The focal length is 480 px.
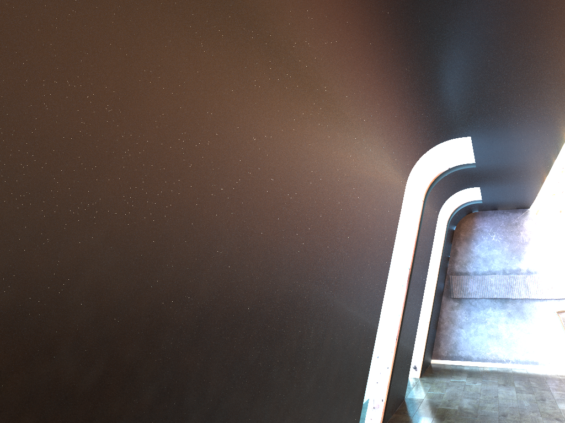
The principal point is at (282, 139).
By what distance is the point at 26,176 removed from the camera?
3.42 feet

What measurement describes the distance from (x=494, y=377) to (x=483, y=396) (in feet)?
5.28

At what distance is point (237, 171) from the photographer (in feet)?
6.04

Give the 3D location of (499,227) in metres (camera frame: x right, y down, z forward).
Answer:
(4.54, 1.85, 10.14)

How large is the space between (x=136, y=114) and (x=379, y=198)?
115 inches

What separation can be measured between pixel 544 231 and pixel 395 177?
23.3ft

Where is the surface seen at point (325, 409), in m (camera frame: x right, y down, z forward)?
(0.30, 1.89, 3.38)

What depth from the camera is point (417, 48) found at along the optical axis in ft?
9.45

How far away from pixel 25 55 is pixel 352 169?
2.40 m

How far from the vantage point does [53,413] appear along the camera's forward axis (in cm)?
121

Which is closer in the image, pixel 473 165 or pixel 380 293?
pixel 380 293

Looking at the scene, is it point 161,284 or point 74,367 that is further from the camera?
point 161,284

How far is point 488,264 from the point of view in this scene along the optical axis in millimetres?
10038

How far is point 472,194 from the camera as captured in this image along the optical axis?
353 inches

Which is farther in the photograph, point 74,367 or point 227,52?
point 227,52

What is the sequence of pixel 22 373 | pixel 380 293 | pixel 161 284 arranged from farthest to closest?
pixel 380 293 → pixel 161 284 → pixel 22 373

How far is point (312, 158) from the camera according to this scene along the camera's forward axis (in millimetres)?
2493

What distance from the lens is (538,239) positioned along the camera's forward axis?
32.1 feet

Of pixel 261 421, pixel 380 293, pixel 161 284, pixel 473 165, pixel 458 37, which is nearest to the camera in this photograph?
pixel 161 284

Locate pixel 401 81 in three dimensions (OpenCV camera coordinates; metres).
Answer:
(0.79, -0.38, 3.21)

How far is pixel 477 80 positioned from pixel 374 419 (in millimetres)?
4352

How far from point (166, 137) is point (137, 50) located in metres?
0.28

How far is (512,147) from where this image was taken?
201 inches
